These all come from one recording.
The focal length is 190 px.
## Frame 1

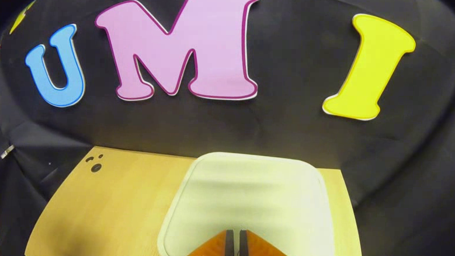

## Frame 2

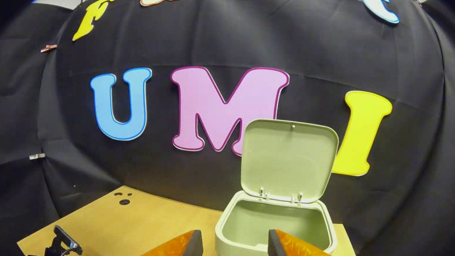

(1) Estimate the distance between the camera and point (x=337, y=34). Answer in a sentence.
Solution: The distance between the lens and point (x=337, y=34) is 16.0 inches.
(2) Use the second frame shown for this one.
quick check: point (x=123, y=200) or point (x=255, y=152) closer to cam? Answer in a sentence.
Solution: Comparing how far point (x=123, y=200) and point (x=255, y=152) are from the camera, the nearer is point (x=255, y=152).
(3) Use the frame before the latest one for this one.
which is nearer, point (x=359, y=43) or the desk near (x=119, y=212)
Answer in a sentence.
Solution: When point (x=359, y=43) and the desk near (x=119, y=212) are compared by distance to the camera, the closer is point (x=359, y=43).
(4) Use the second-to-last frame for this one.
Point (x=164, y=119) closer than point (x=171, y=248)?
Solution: no
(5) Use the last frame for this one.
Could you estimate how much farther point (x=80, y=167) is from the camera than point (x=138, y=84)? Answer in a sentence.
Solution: Along the depth axis, point (x=80, y=167) lies beyond point (x=138, y=84) by 7.1 inches.
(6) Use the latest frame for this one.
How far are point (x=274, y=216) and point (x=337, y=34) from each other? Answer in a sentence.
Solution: The distance of point (x=274, y=216) from point (x=337, y=34) is about 23.3 inches.
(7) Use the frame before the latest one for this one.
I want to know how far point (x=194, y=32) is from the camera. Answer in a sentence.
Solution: The distance between the lens and point (x=194, y=32) is 12.0 inches.
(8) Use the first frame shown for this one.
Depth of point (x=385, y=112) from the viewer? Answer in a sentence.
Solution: Measured from the camera, point (x=385, y=112) is 13.5 inches away.
